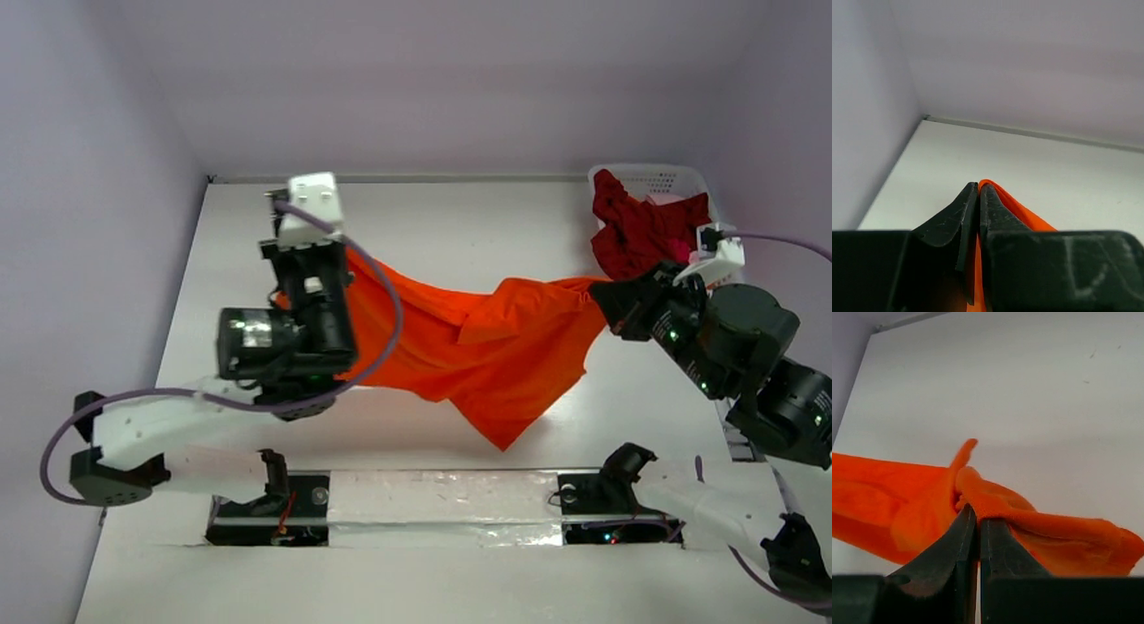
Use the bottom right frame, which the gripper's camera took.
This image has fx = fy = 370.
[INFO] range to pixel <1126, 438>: 52.7cm.
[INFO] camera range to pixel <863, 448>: 84.8cm.
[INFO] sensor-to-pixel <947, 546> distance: 9.7cm.
